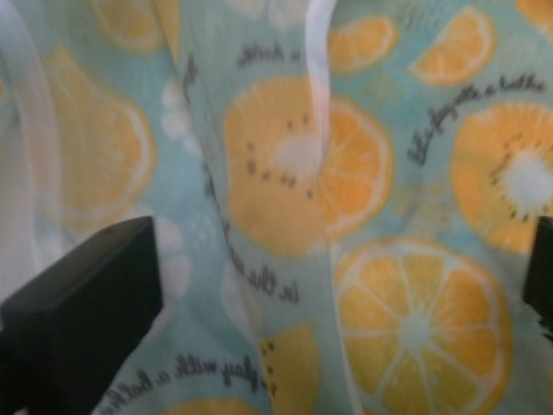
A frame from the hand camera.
Q: Estimate the distance that separates the printed cloth at pixel (313, 173) and the white strap at pixel (318, 78). Measure in cm. Digits only.
A: 2.7
Q: Depth reading at point (514, 367), in cm? Digits only.
A: 8.8
Q: Estimate how far from the lens the white strap at pixel (318, 78) is. Measure in cm. Digits only.
A: 10.8
Q: Work out how far the printed cloth at pixel (313, 173) is from the camera's viewpoint. Measure in cm. Digits only.
A: 10.9
